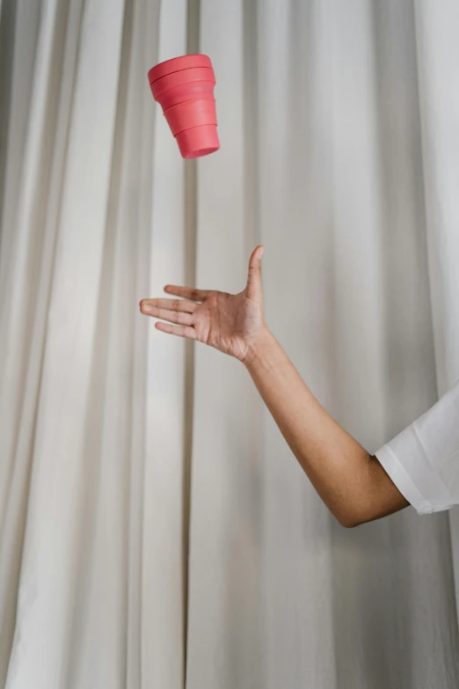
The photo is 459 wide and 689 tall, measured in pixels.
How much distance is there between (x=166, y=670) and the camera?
0.89m

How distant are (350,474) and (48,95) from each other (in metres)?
1.03

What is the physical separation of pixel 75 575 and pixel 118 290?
0.53 m

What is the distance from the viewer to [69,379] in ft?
3.40

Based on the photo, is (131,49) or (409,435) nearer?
(409,435)

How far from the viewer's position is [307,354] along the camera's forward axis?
3.10 feet

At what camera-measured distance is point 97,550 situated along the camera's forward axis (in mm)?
994

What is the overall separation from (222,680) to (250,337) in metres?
0.55

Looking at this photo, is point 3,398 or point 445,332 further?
point 3,398

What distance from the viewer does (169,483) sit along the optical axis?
0.96 metres

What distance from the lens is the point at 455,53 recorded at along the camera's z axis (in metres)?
0.85

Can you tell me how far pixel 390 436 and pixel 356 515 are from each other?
0.18m

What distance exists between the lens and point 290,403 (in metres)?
0.78

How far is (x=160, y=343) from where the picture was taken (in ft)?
3.28

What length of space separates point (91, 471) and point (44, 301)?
1.13 ft

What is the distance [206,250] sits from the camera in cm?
101

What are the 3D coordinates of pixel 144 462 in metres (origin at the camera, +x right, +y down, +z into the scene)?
(-0.15, 0.20, 0.96)

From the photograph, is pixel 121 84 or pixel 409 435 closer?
pixel 409 435

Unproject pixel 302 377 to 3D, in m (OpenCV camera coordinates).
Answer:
(0.12, 0.05, 0.94)

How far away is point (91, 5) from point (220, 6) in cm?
27

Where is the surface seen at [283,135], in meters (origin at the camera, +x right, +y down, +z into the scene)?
(0.10, -0.38, 1.01)
